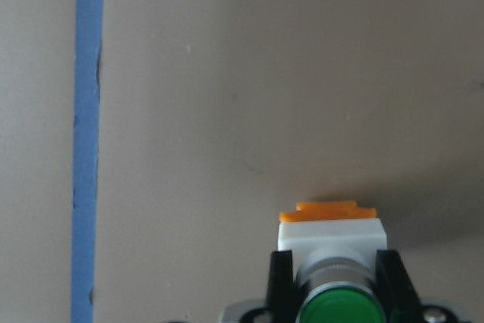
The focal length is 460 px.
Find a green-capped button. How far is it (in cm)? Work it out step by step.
Pixel: (344, 320)
Endpoints: (299, 319), (384, 319)
Size in pixels = 384 - 299 = 85 px
True size: about 2.4 cm
Depth = focal length * true size / size in pixels = 460 * 2.4 / 85 = 13.0 cm
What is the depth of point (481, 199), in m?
0.187
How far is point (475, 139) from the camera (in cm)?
18.0
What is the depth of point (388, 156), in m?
0.182
